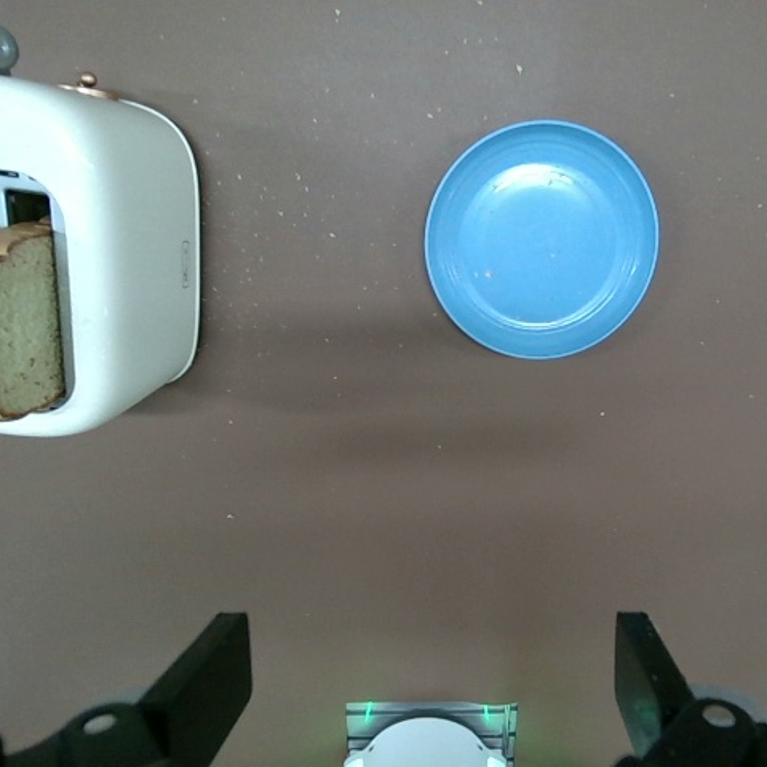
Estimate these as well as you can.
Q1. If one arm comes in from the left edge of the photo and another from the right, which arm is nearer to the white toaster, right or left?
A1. Left

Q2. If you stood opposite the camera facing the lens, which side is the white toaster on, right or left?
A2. Right

